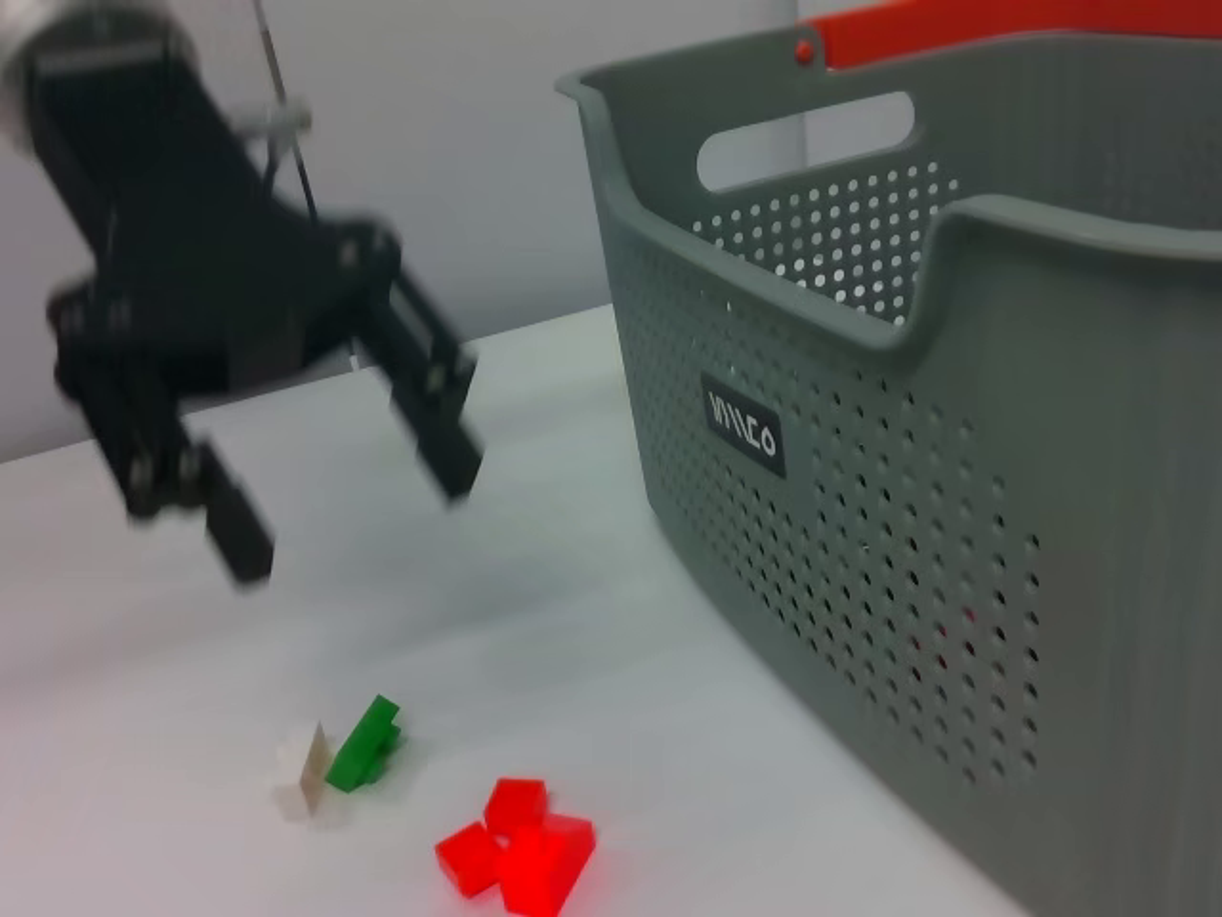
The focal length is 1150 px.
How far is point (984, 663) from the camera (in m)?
0.28
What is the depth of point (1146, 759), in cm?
24.4
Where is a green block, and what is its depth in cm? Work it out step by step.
Position in the image: (358, 765)
Edge pixels: (342, 789), (397, 707)
Size in pixels = sqrt((397 - 342)^2 + (789 - 707)^2) = 99 px
Real size: about 3.4 cm
Distance = focal length * real size / size in pixels = 1150 * 3.4 / 99 = 39.5 cm
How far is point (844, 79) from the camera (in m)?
0.53
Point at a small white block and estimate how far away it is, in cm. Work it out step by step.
Position in the image: (302, 755)
Edge pixels: (295, 821), (308, 728)
Size in pixels = sqrt((308 - 295)^2 + (821 - 728)^2) = 94 px
Real size: about 3.3 cm
Distance = focal length * real size / size in pixels = 1150 * 3.3 / 94 = 40.4 cm
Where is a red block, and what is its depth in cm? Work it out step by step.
Position in the image: (468, 854)
Edge pixels: (448, 874), (497, 845)
Size in pixels = sqrt((497 - 448)^2 + (874 - 845)^2) = 57 px
Real size: about 1.7 cm
Distance = focal length * real size / size in pixels = 1150 * 1.7 / 57 = 34.3 cm
